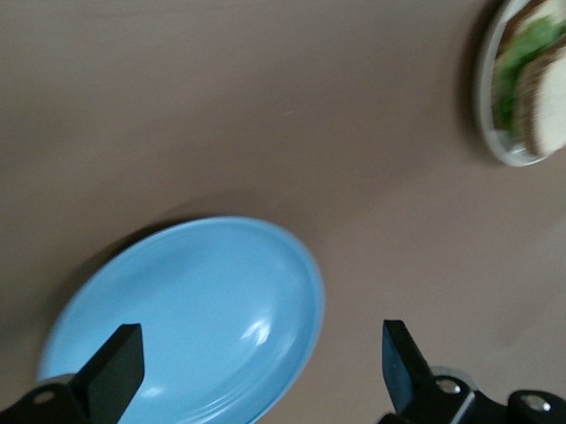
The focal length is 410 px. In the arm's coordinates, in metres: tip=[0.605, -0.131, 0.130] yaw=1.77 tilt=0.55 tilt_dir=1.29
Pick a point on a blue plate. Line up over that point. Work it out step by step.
Blue plate: at (205, 309)
Spot straight below the gripper: (186, 221)
Offset right in the picture ≈ 0.009 m
Offset up in the picture ≈ -0.080 m
Picture right, in the arm's axes = (cos(yaw), sin(yaw)) = (cos(1.77), sin(1.77)) = (-0.198, 0.980)
Picture up, in the arm's axes = (-sin(yaw), cos(yaw)) = (-0.980, -0.198)
Move = offset right × picture right + offset up × picture up = 0.009 × (-0.198, 0.980) + (-0.080) × (-0.980, -0.198) = (0.077, 0.025) m
New position = tip + move = (0.605, -0.131) + (0.077, 0.025) = (0.682, -0.106) m
Distance to move = √(0.077² + 0.025²) = 0.081 m
Lined up already (within 0.02 m)? 0.081 ≥ 0.02, so no
